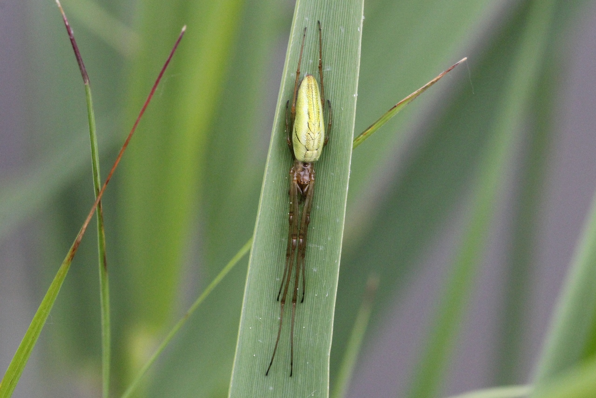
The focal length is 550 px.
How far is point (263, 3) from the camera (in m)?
0.071
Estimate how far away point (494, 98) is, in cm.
7.1
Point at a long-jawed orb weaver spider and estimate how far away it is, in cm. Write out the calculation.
Position in the image: (302, 178)
Opposite edges: (291, 376), (317, 21)
Span in the image = √((317 - 291)² + (376 - 21)²) = 356 px
Physical span ≈ 3.6 cm
Depth = focal length × physical span / span in the image = 550 × 3.6 / 356 = 5.6 cm
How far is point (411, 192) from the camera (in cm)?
7.4
